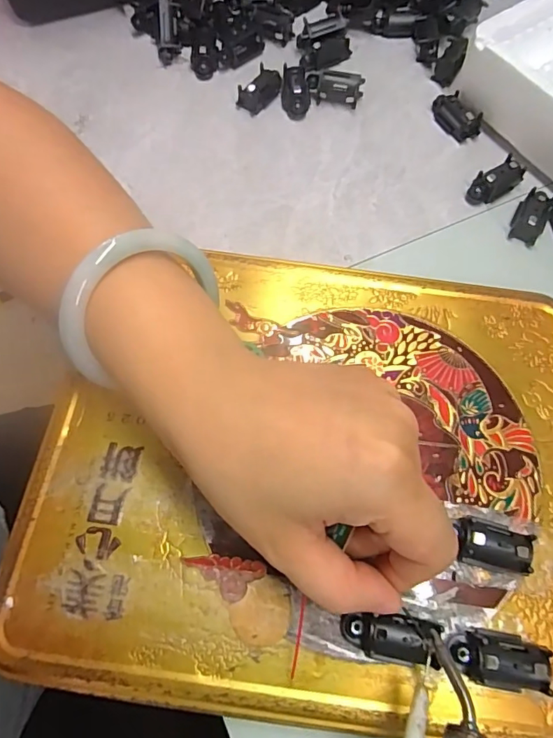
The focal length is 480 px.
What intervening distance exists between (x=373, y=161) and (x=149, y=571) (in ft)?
0.819

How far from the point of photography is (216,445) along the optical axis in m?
0.155

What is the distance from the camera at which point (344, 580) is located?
165 mm

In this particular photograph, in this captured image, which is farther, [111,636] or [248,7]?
[248,7]

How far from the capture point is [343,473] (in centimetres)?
14.0

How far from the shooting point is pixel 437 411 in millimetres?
217

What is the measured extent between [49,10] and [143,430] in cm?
31.5

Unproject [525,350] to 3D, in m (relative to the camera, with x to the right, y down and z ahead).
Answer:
(0.121, -0.009, 0.228)

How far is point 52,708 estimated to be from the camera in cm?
34.1

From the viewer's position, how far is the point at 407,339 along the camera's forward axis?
230 mm

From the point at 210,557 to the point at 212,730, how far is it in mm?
221

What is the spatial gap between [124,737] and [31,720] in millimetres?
62

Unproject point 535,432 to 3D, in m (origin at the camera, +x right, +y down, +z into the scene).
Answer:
(0.117, 0.029, 0.213)

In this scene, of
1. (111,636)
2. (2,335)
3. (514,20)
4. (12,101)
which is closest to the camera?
(111,636)

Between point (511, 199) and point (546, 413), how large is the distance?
13.7cm

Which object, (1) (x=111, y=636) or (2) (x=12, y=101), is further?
(2) (x=12, y=101)

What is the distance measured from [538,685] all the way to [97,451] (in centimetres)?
19.2

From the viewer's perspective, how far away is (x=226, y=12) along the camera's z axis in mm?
326

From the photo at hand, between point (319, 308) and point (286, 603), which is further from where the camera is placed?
point (319, 308)

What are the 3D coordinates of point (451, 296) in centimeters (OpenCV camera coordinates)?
(8.8, -3.6, 23.9)

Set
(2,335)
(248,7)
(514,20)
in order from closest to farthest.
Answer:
(514,20), (248,7), (2,335)

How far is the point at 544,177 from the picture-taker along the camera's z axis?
27.7cm

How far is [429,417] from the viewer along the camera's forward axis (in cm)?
21.6
